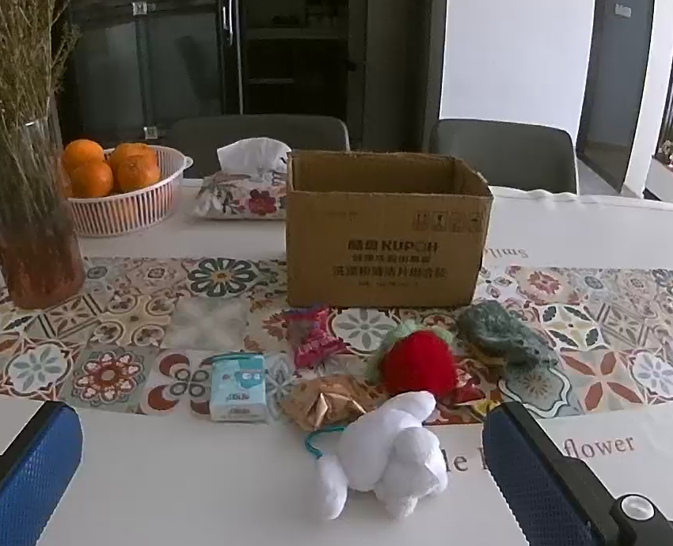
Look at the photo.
(1) Looking at this photo, is pixel (177,5) farther from the camera than pixel (153,193)?
Solution: Yep
(2) how far is pixel (153,193) from pixel (177,5) in real life
A rough figure will do.
Solution: 48 inches
(3) Tell me how far into the scene pixel (208,214) sits, measured from the camera. A rough figure will do.
Solution: 30 inches
(4) How far is it from pixel (208,214) over to pixel (600,10)? A rough figure will do.
Solution: 157 inches
(5) Tell me the distance from the viewpoint to pixel (109,104). A rough figure will do.
Solution: 68 inches
(6) Checking: how far is pixel (599,419) from my camera right now? A rough figure will do.
Solution: 18 inches
(7) What distance is pixel (600,10) from the camera at? A rough figure will do.
Solution: 125 inches
(8) How far is pixel (429,470) from where the picture was taken? A rough figure will do.
Solution: 14 inches
